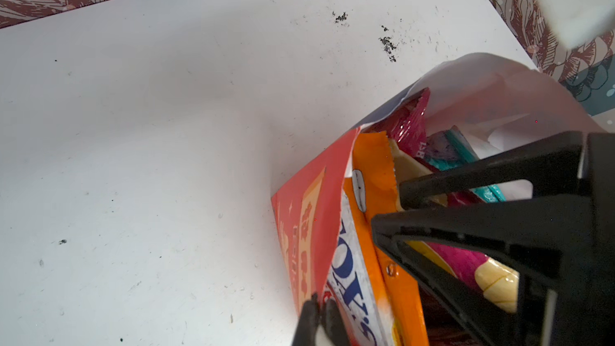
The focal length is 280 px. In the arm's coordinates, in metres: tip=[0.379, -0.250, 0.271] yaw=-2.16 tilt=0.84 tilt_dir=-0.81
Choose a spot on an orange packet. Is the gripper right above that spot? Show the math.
Orange packet: pixel (369, 255)
Spot straight below the gripper: (263, 277)
Offset right in the picture ~ 0.038 m
Offset up in the picture ~ 0.019 m
Picture right, in the arm's axes = (cos(yaw), sin(yaw)) = (cos(-2.16), sin(-2.16)) = (-0.556, -0.831)
Picture up, in the arm's axes = (-sin(yaw), cos(yaw)) = (0.831, -0.556)
Move = offset right * picture right + offset up * picture up = 0.038 * (-0.556, -0.831) + 0.019 * (0.831, -0.556) = (-0.005, -0.042) m
Target = tip + move = (0.379, -0.250) + (-0.005, -0.042) = (0.374, -0.292) m
Distance to move = sqrt((-0.005)**2 + (-0.042)**2) = 0.042 m
Lined up (within 0.02 m)? 0.042 >= 0.02, so no
